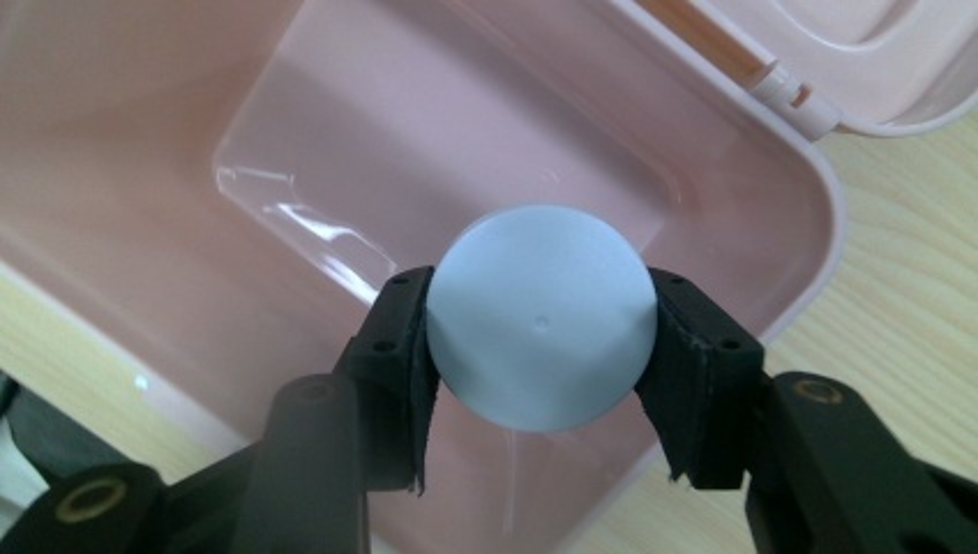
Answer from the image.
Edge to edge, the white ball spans 4.0 centimeters.
